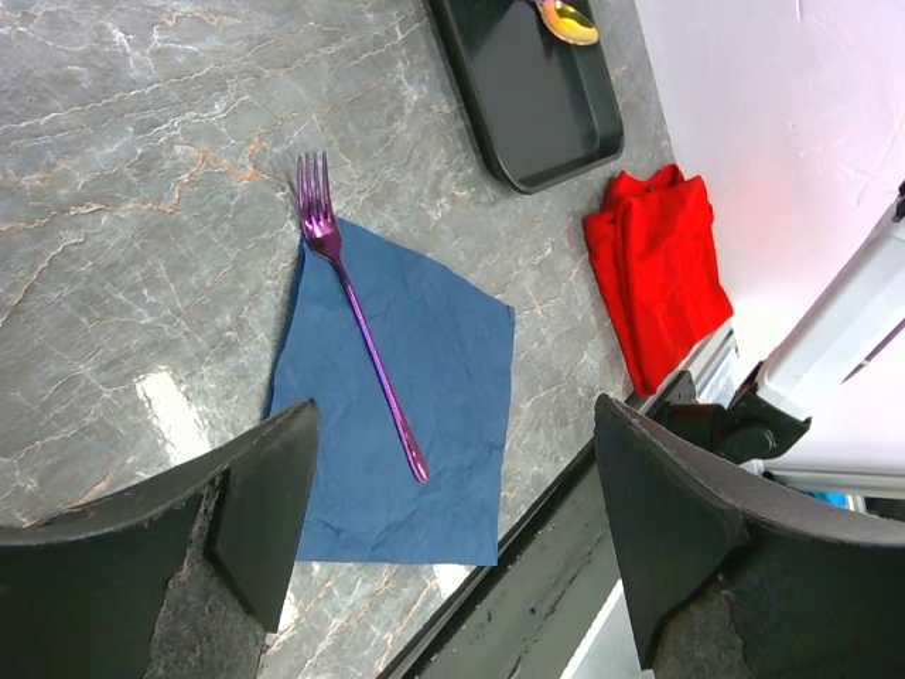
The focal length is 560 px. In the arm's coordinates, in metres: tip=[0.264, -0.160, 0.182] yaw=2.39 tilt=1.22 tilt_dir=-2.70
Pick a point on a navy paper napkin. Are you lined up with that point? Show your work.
Navy paper napkin: at (444, 335)
Spot straight below the gripper: (208, 426)
Gap right in the image ≈ 0.158 m
Gap up in the image ≈ 0.067 m
Image right, in the arm's axes = (cos(yaw), sin(yaw)) = (cos(2.39), sin(2.39)) = (-0.731, 0.683)
Image up, in the arm's axes = (-sin(yaw), cos(yaw)) = (-0.683, -0.731)
Move = gap right × image right + gap up × image up = 0.158 × (-0.731, 0.683) + 0.067 × (-0.683, -0.731) = (-0.161, 0.059) m
New position = tip + move = (0.264, -0.160) + (-0.161, 0.059) = (0.103, -0.101) m
Distance to move = √((-0.161)² + 0.059²) = 0.171 m
Lined up (within 0.02 m)? 0.171 ≥ 0.02, so no
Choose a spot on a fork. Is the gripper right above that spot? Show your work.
Fork: at (321, 234)
Spot straight below the gripper: (208, 426)
Gap right in the image ≈ 0.053 m
Gap up in the image ≈ 0.113 m
Image right, in the arm's axes = (cos(yaw), sin(yaw)) = (cos(2.39), sin(2.39)) = (-0.731, 0.683)
Image up, in the arm's axes = (-sin(yaw), cos(yaw)) = (-0.683, -0.731)
Move = gap right × image right + gap up × image up = 0.053 × (-0.731, 0.683) + 0.113 × (-0.683, -0.731) = (-0.116, -0.046) m
New position = tip + move = (0.264, -0.160) + (-0.116, -0.046) = (0.148, -0.206) m
Distance to move = √((-0.116)² + (-0.046)²) = 0.125 m
Lined up (within 0.02 m)? 0.125 ≥ 0.02, so no
